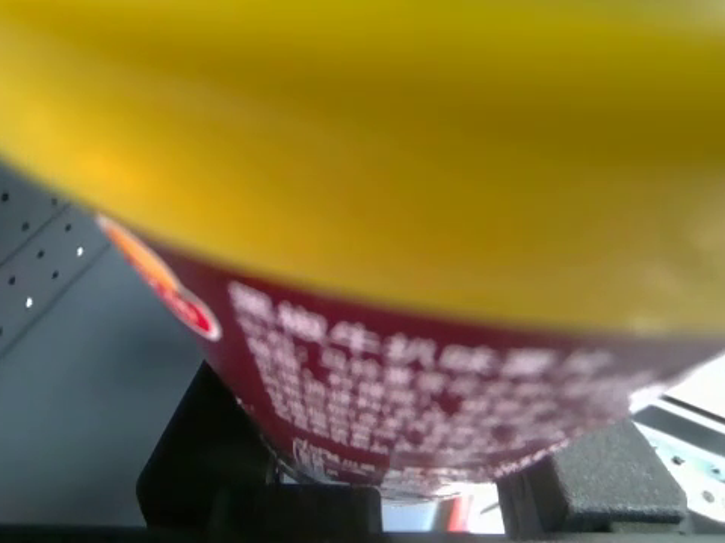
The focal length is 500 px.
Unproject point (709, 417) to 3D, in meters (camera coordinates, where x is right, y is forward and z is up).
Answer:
(0.309, 0.456, -0.130)

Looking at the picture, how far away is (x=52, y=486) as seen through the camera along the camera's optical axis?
0.869 feet

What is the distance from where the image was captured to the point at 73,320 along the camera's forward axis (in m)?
0.331

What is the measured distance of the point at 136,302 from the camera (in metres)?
0.348

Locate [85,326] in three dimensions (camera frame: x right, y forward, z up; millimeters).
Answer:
(-188, 330, -37)

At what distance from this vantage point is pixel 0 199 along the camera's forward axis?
0.270 m

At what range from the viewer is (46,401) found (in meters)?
0.294

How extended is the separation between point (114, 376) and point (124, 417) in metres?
0.030

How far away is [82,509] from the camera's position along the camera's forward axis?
0.854 ft

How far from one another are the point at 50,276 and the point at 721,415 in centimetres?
55.9

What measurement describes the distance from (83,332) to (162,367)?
0.061m

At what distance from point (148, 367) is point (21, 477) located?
0.291 ft

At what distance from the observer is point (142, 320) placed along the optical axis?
1.116 feet

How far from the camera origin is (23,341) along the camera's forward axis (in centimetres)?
31.6

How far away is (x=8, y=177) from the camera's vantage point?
26.9cm

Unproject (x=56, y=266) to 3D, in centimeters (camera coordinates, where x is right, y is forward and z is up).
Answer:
(-20.5, 32.6, 0.4)

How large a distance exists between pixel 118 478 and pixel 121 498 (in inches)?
0.44
